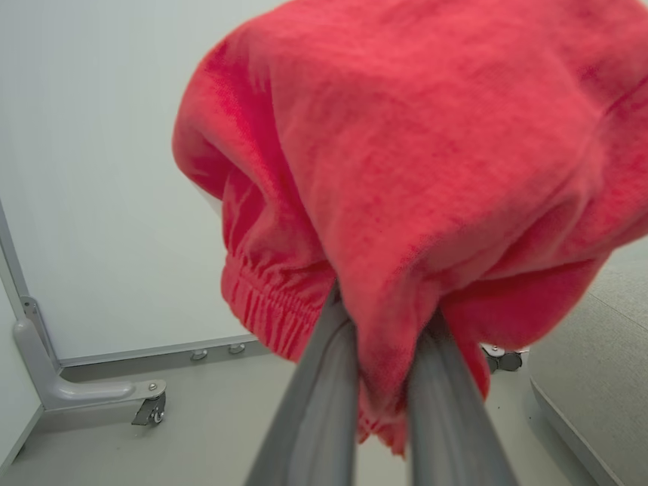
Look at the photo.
Measured from the camera, the red garment at (x=446, y=142) is six centimetres away.
In this image, the depth of point (x=391, y=78) is roughly seven centimetres.
The camera's distance to point (x=240, y=108) comes out to ten centimetres.
The camera is separated from point (x=36, y=394) by seventy-one centimetres.
